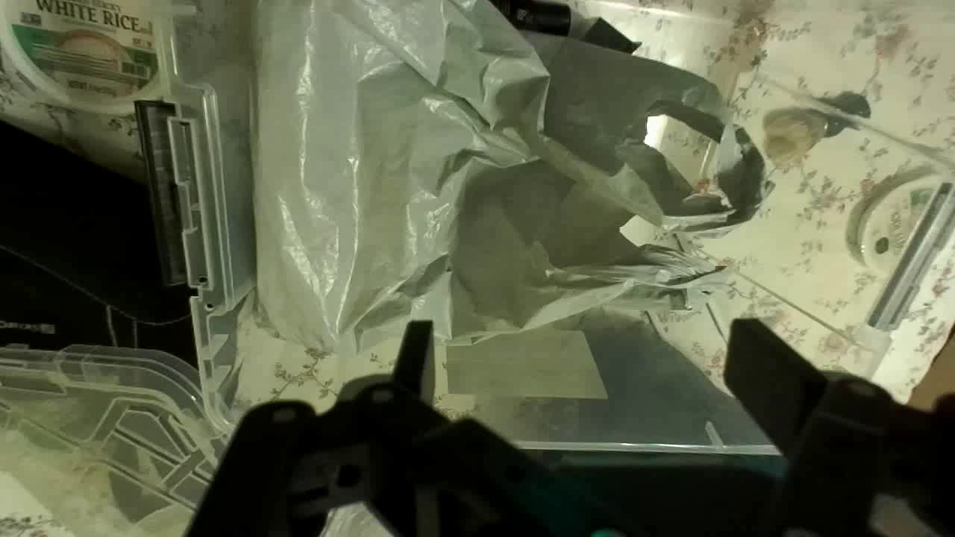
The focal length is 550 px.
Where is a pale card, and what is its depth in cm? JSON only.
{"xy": [526, 365], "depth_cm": 58.0}
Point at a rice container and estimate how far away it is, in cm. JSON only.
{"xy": [86, 55], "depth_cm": 49.4}
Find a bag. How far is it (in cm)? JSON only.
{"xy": [358, 187], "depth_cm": 40.1}
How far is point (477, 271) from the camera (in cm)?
43.2
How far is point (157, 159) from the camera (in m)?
0.328
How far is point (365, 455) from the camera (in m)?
0.113
